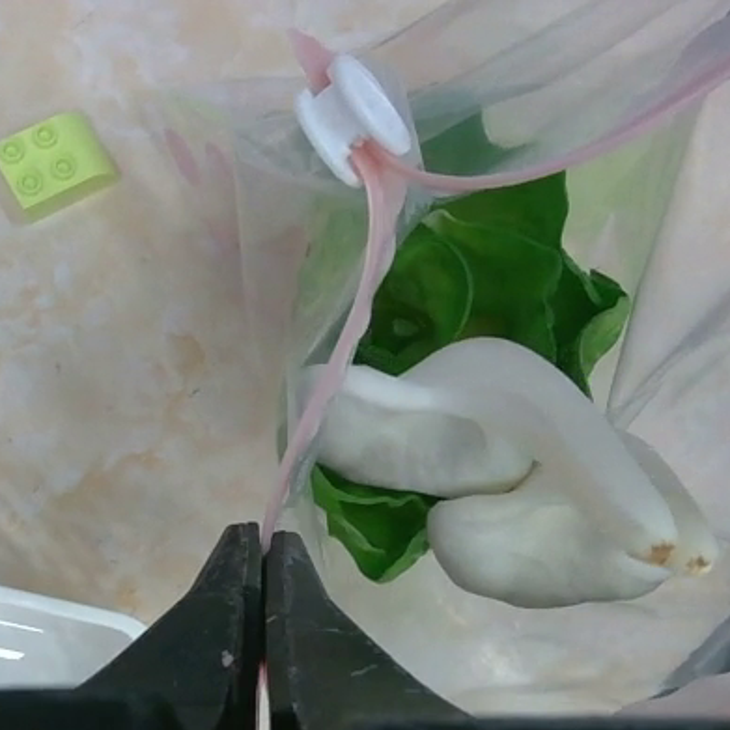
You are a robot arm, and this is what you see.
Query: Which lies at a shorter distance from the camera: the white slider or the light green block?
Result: The white slider
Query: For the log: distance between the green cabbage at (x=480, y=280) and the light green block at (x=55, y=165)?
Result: 8.2 inches
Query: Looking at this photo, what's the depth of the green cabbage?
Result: 9.0 inches
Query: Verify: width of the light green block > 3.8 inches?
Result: No
